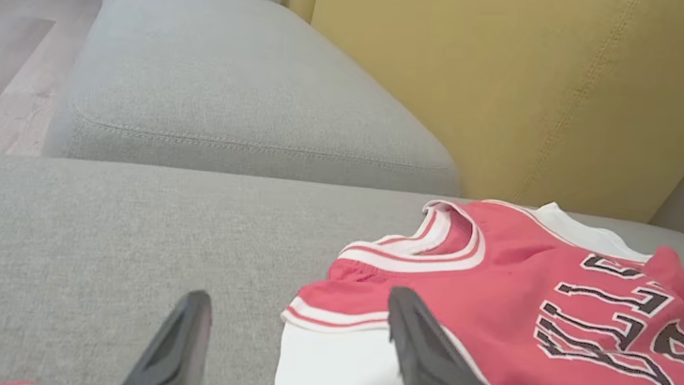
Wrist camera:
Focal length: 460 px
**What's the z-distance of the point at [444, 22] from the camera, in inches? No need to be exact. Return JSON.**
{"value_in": 34}

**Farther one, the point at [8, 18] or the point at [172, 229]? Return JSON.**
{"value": "point at [8, 18]"}

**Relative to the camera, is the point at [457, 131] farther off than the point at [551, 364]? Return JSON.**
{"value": true}

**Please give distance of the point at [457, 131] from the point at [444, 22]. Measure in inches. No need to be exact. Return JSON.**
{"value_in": 9}

